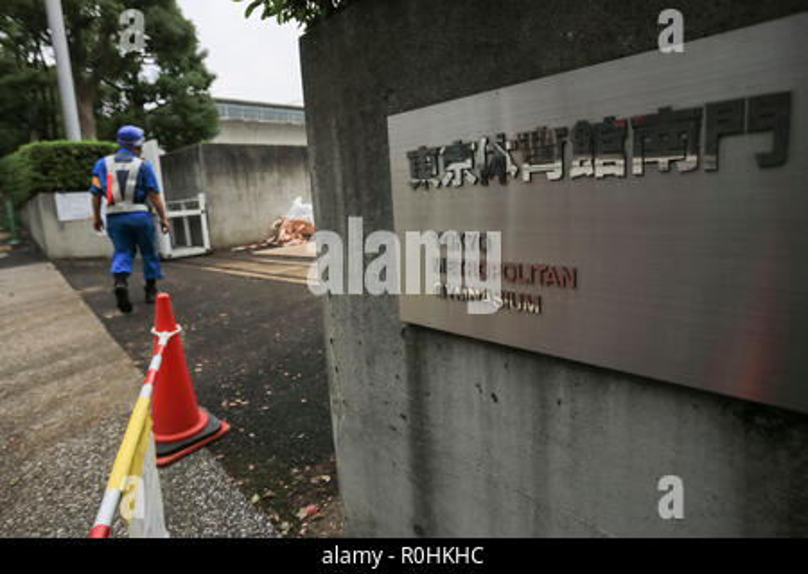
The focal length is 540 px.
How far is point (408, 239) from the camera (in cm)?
189.7
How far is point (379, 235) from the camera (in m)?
1.986
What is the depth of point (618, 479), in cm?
165.2
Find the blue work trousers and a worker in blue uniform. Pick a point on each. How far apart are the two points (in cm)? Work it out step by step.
Blue work trousers: at (131, 241), depth ≈ 482.9 cm
Worker in blue uniform: at (130, 212), depth ≈ 471.7 cm
Gap across the image ≈ 24.5 cm
Depth gap = 482.9 - 471.7 = 11.2 cm
Straight-line distance = √(gap across the image² + depth gap²) = √(24.5² + 11.2²) = 26.9 cm
